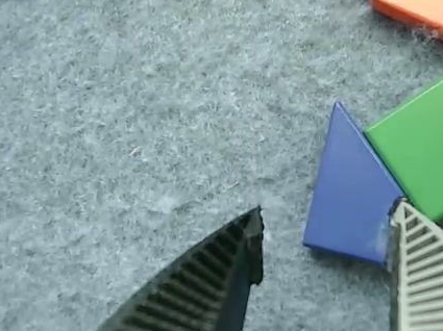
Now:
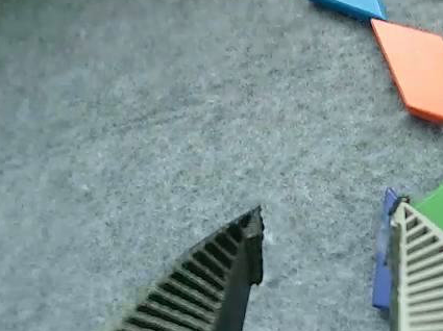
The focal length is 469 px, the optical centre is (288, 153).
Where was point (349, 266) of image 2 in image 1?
[279, 195]
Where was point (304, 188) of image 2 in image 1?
[231, 95]
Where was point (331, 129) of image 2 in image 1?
[271, 21]
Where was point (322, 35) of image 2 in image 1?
out of view
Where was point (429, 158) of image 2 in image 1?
[392, 68]
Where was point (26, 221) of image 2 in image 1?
out of view
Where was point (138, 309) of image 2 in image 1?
on the gripper
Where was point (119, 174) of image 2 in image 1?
out of view
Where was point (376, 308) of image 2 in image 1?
[308, 247]
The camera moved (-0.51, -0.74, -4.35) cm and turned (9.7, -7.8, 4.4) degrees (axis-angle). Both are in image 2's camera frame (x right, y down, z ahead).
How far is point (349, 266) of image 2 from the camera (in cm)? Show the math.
Same point in image 1: (279, 195)
Lens distortion: small
Corrected for the turn = (279, 195) rotated by (-9.7, 7.8, -4.4) degrees = (350, 276)
Shift in y = 276 - 266 = 10 px
Pixels from centre = 276 - 153 = 123 px
Depth = (focal length * move down - pixels from centre * move ahead) / shift = (469 * (-0.74) - 123 * (-4.35)) / 10 = (-347.06 - (-535.05)) / 10 = 187.99 / 10 = 18.8 cm
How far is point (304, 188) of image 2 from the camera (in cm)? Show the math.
Same point in image 1: (231, 95)
Lens distortion: small
Corrected for the turn = (231, 95) rotated by (-9.7, 7.8, -4.4) degrees = (294, 177)
Shift in y = 177 - 188 = -11 px
Pixels from centre = 177 - 153 = 24 px
Depth = (focal length * move down - pixels from centre * move ahead) / shift = (469 * (-0.74) - 24 * (-4.35)) / (-11) = (-347.06 - (-104.4)) / (-11) = -242.66 / (-11) = 22.1 cm
